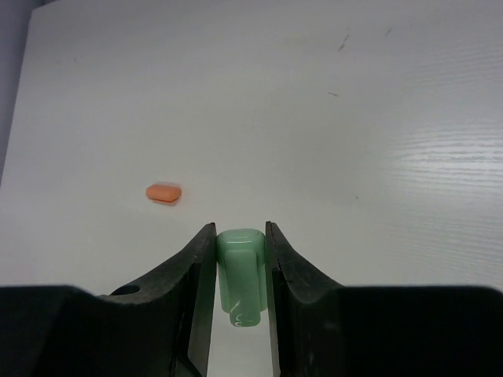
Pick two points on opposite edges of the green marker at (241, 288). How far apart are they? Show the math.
Physical span ≈ 5.0 cm
Edges: (240, 229), (243, 326)
Apparent span = √((243 − 240)² + (326 − 229)²) = 97 px
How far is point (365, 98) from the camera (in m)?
0.30
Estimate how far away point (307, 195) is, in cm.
31.3
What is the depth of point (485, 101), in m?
0.25
